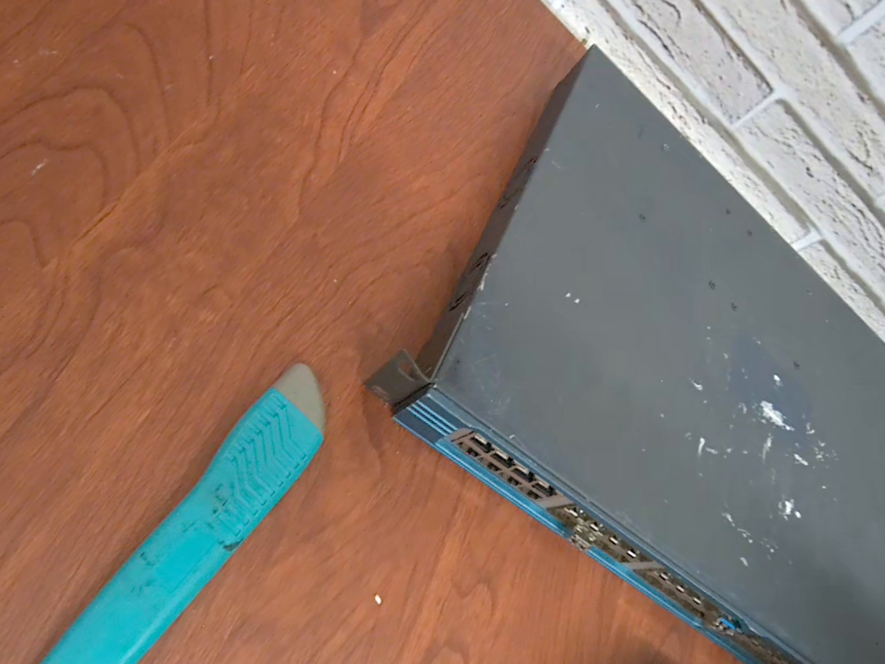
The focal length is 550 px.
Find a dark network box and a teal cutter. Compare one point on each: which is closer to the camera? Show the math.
Dark network box: at (647, 374), depth: about 32.1 cm
Teal cutter: at (271, 445), depth: about 24.0 cm
Comparison: 24.0 < 32.1
Closer to the camera: teal cutter
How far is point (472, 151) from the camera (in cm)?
36.5
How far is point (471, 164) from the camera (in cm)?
36.1
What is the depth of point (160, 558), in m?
0.21
